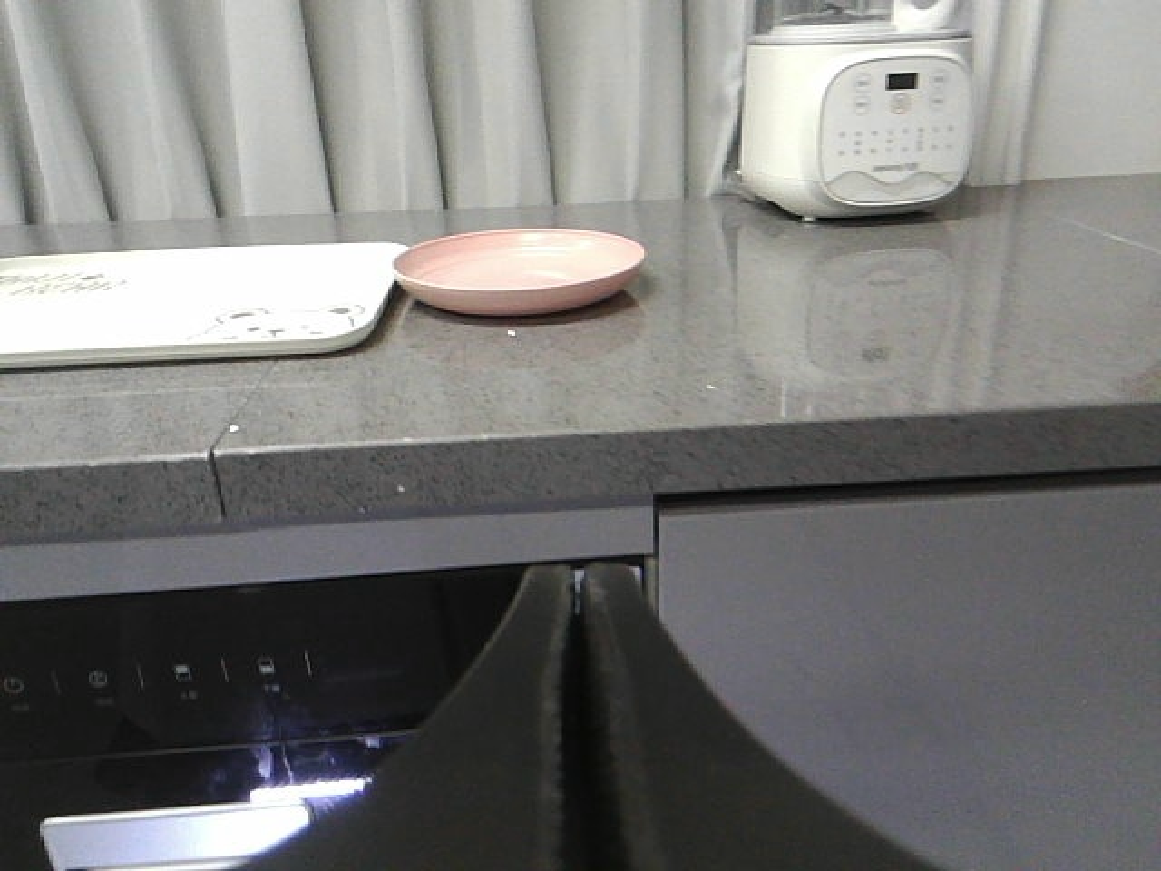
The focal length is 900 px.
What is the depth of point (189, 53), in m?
0.978
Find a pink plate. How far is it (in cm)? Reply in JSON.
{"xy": [546, 271], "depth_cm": 73.8}
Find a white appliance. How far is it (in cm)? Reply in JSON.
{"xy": [857, 107], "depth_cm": 82.4}
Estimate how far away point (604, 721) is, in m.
0.087
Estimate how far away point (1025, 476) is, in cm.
49.7
